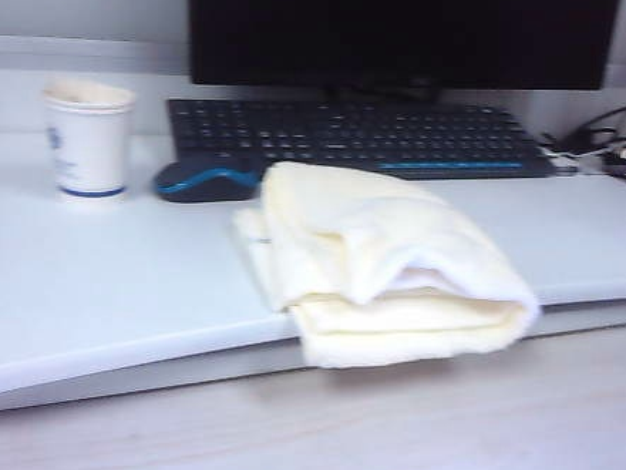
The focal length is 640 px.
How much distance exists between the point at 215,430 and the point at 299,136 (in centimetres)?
38.9

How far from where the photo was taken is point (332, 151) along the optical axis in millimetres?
691

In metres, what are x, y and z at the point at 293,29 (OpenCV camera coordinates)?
(-0.021, -0.224, 0.707)

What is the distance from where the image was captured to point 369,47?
2.425ft

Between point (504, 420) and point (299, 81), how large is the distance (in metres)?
0.451

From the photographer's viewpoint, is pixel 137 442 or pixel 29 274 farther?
pixel 29 274

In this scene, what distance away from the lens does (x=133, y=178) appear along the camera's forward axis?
62.7cm

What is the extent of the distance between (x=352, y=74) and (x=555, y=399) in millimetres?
440

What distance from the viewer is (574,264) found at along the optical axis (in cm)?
53.3

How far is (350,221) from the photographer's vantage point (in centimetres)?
45.5

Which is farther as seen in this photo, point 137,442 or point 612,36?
point 612,36

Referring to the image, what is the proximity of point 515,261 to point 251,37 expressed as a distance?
1.219 ft

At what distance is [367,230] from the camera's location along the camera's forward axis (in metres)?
0.439

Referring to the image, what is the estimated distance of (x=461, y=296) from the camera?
0.430 meters

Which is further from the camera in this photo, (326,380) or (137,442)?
(326,380)

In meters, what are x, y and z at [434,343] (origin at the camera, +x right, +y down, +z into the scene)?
(0.078, 0.070, 0.413)

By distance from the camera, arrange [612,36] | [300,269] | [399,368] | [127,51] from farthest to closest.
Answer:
[612,36]
[127,51]
[399,368]
[300,269]

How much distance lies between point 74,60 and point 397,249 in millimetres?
489

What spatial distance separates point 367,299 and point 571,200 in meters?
0.388

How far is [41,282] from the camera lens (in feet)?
1.402

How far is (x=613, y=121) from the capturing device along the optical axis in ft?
3.239

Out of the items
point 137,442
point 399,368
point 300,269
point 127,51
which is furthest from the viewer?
point 127,51

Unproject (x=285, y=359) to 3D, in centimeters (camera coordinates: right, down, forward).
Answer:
(-1.9, 8.5, 43.8)
